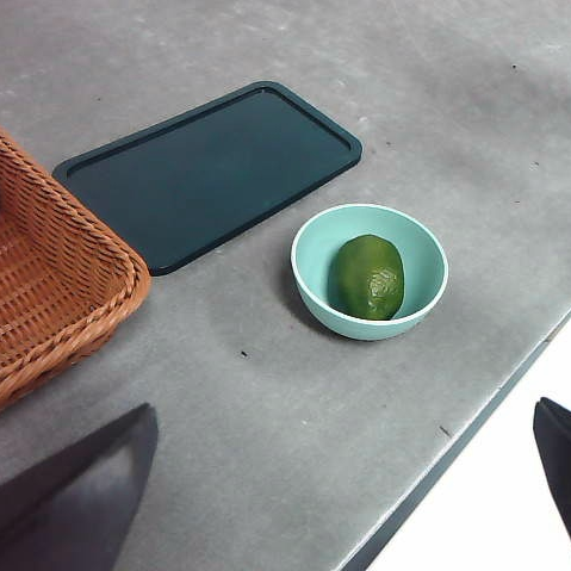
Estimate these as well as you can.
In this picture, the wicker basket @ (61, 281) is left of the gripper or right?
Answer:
left
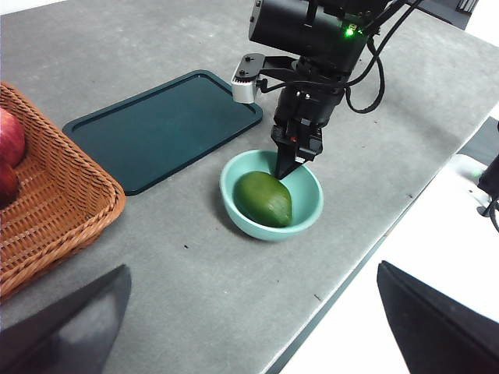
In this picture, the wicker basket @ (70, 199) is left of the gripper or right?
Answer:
left
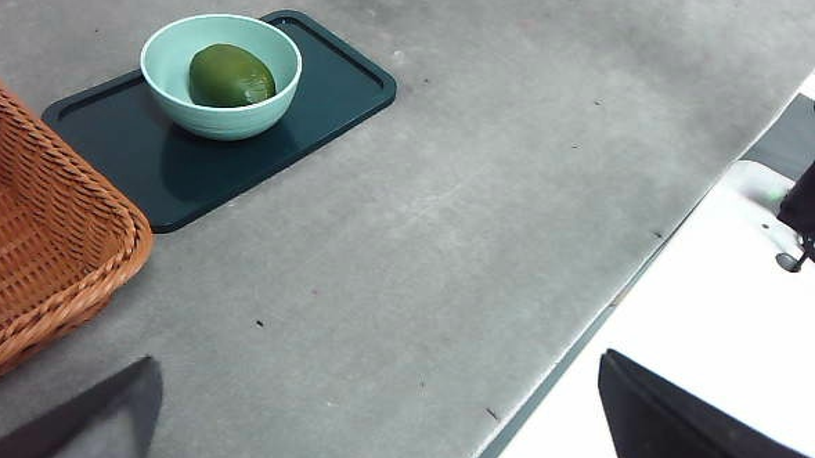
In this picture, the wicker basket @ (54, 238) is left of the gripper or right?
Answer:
left
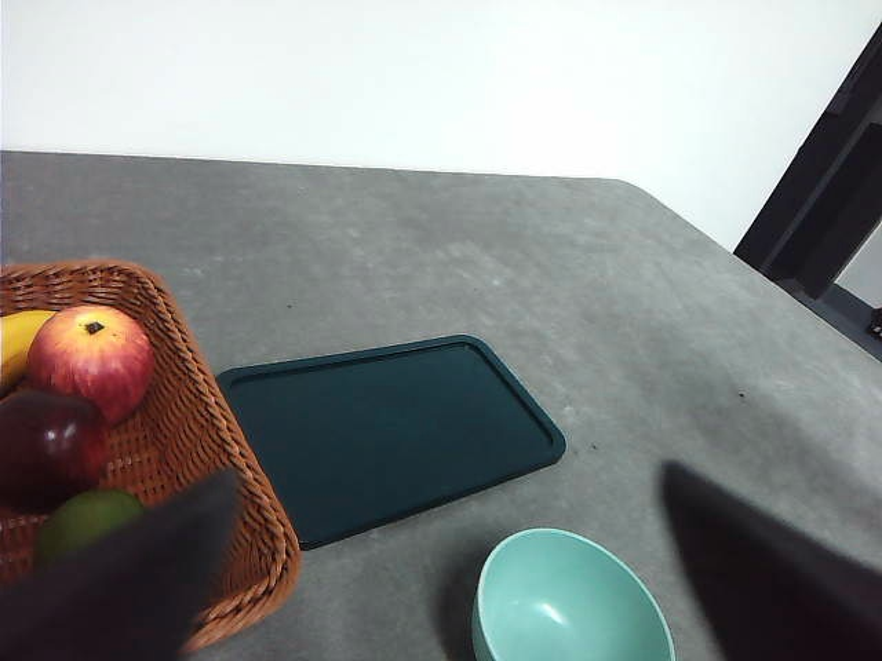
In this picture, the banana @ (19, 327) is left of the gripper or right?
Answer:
left
